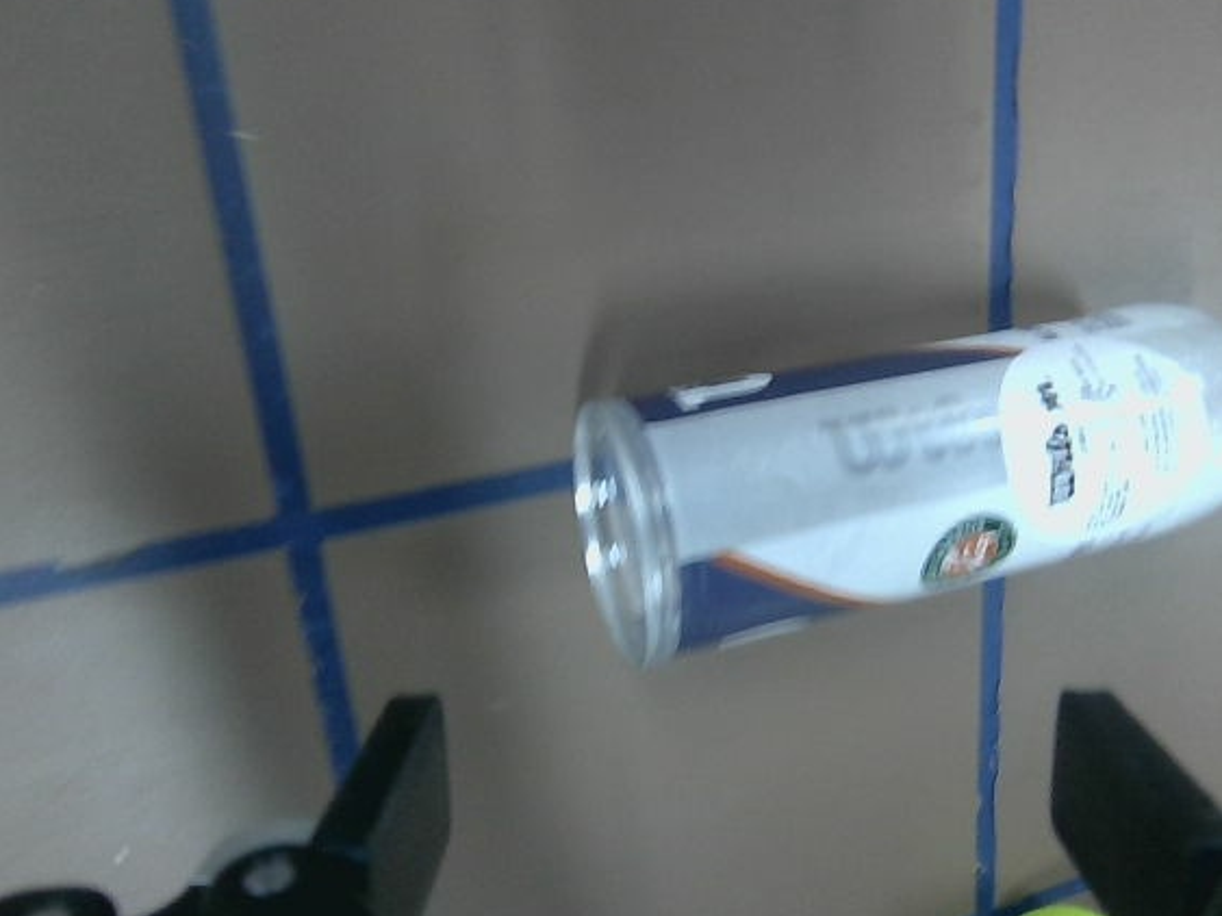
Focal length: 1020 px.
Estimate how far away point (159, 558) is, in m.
0.291
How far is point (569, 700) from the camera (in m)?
0.347
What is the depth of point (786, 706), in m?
0.377
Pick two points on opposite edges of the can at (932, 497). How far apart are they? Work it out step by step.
True size ≈ 7.0 cm
Edges: (906, 351), (948, 588)
Size in the image = √((948 - 906)² + (588 - 351)²) = 241 px
